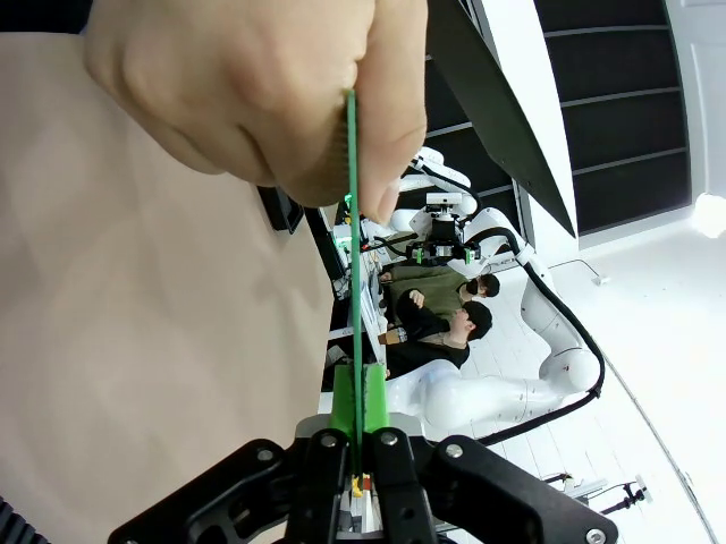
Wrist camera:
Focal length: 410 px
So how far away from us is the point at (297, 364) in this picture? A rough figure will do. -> 62 centimeters
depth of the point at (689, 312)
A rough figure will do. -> 313 centimeters
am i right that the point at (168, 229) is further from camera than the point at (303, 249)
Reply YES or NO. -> NO
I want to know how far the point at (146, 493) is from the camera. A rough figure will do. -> 23 centimeters
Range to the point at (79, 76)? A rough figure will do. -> 26 centimeters
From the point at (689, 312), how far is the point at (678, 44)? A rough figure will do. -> 345 centimeters
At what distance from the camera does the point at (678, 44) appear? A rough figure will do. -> 347 centimeters
